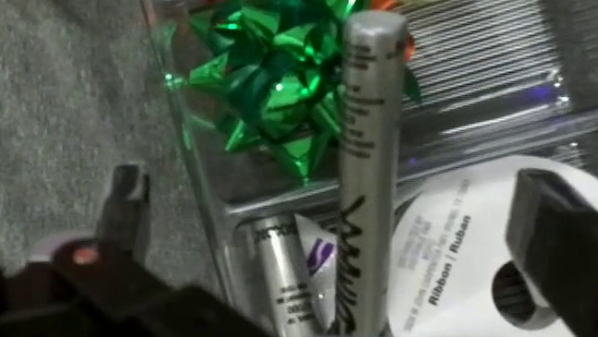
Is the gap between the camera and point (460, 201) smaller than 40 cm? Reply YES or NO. YES
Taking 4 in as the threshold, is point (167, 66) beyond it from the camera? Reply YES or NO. YES
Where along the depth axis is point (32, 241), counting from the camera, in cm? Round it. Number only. 26
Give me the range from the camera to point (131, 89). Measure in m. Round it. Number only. 0.25
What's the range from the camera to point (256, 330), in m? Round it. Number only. 0.09
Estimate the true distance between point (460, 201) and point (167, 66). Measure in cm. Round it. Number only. 10
